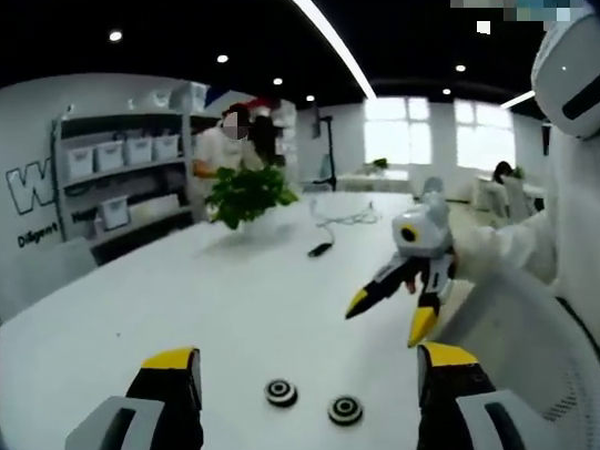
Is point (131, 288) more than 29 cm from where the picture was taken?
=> Yes.
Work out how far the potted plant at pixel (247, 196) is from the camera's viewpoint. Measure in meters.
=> 0.833 m.
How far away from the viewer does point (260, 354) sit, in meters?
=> 0.351 m.
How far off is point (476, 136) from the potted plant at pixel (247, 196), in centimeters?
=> 562.2 cm.
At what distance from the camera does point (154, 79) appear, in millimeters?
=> 2252 mm.
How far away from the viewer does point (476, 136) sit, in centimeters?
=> 402.4 cm.
